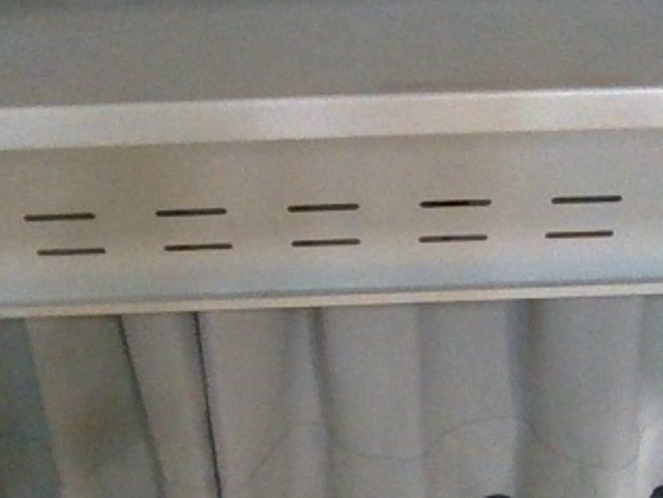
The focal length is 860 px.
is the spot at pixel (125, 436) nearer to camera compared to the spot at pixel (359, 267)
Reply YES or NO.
NO.

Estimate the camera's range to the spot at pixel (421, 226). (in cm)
Around 58.4cm.

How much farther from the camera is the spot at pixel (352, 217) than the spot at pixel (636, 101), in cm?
Around 16.4cm.

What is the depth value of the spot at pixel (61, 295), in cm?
Around 60.5cm.

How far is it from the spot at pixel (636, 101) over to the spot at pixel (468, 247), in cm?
Around 21.3cm.

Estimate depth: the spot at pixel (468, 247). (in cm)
Around 60.1cm.

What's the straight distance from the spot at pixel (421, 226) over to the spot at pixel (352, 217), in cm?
Around 5.0cm.

